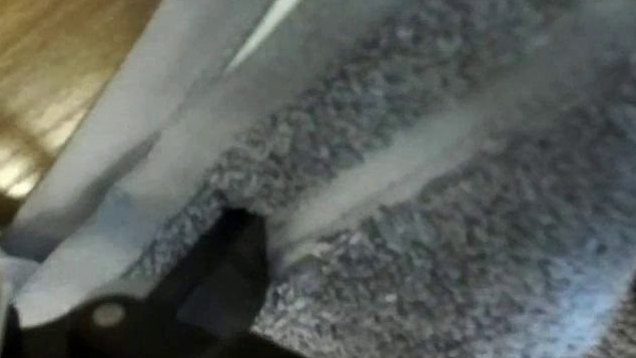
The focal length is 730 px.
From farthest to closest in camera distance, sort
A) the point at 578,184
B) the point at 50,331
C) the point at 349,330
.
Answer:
the point at 349,330, the point at 578,184, the point at 50,331

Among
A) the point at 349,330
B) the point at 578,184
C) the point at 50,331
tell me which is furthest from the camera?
the point at 349,330

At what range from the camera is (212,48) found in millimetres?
128

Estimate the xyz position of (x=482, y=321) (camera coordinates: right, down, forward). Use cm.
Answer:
(3.1, 2.7, 14.2)

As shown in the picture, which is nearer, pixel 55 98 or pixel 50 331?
pixel 50 331

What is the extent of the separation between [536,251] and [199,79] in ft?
0.221

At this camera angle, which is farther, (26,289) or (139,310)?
(26,289)

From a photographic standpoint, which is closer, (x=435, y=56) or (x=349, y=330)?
(x=435, y=56)

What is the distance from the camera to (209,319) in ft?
0.349

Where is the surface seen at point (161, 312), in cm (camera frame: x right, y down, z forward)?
(-2.4, 2.0, 11.3)

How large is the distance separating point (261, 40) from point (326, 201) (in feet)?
0.104

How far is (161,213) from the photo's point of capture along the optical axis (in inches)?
5.59

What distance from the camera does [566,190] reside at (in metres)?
0.125

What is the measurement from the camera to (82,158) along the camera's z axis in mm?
143

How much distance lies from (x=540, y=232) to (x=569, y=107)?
24 mm

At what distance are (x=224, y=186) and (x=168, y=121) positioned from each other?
0.052ft

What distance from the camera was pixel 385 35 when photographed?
0.390 feet

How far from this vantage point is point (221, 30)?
12.6 cm

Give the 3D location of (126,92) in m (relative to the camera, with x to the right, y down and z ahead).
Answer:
(-0.035, -0.016, 0.134)

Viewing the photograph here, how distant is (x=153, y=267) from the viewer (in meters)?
0.147

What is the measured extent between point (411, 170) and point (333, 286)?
2.9cm

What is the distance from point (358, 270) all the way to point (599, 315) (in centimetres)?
4.6

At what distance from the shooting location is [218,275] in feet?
0.394
